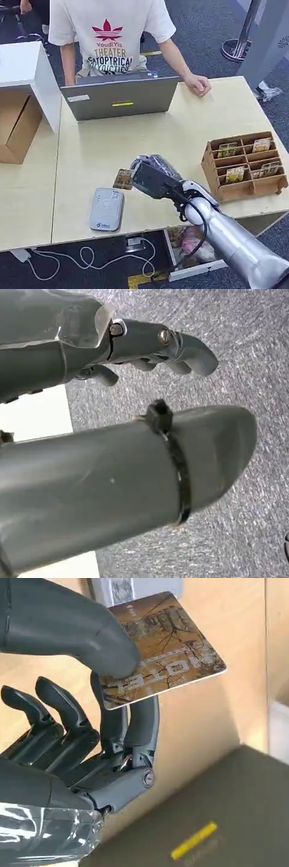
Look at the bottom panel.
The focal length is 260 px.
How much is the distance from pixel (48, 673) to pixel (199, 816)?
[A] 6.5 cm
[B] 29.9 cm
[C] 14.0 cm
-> B
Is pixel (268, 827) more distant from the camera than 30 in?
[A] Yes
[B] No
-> B
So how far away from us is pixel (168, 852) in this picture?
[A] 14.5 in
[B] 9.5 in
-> A
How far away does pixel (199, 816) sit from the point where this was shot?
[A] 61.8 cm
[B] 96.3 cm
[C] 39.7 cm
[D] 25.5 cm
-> C
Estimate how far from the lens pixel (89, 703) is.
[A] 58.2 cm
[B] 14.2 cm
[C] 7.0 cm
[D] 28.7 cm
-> D
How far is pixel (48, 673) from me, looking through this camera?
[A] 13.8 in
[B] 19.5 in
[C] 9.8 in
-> C
